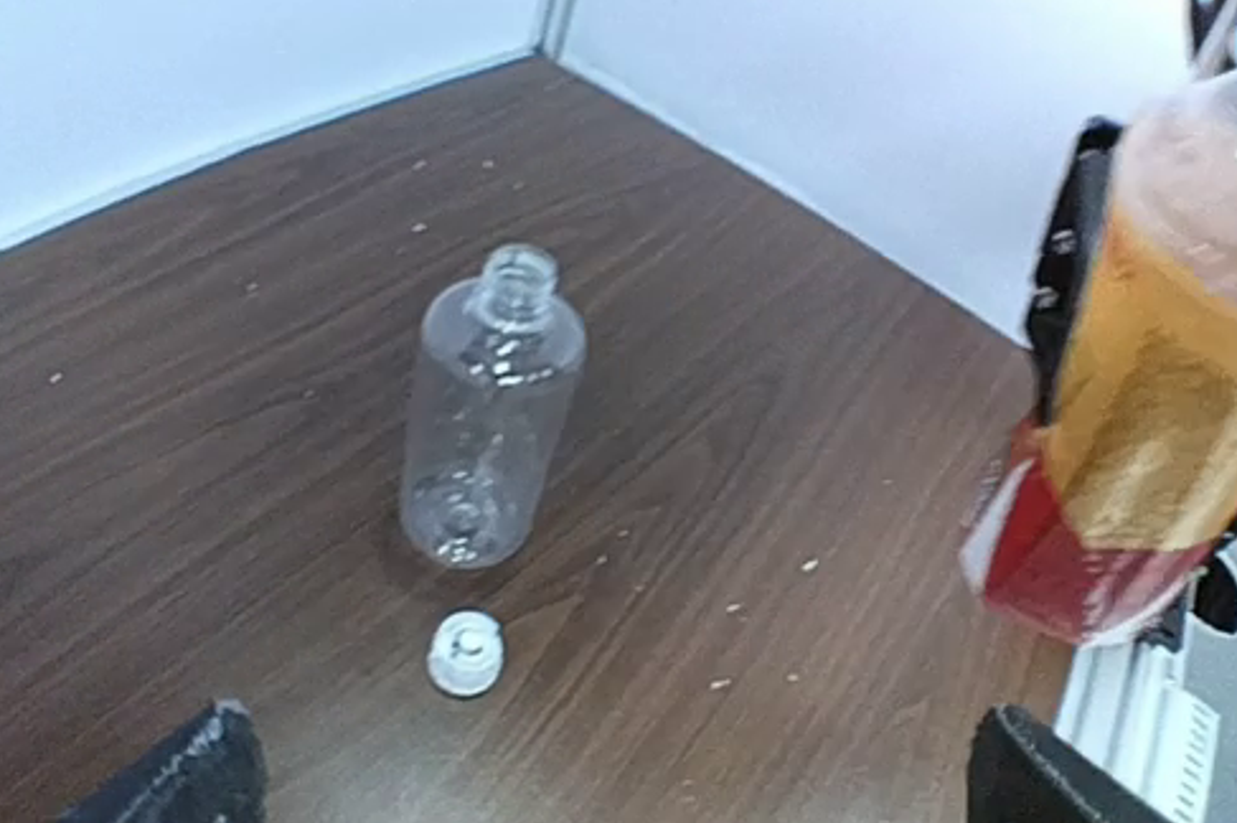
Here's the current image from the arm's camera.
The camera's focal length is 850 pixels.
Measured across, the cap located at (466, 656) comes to 3 centimeters.
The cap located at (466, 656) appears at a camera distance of 36 centimeters.
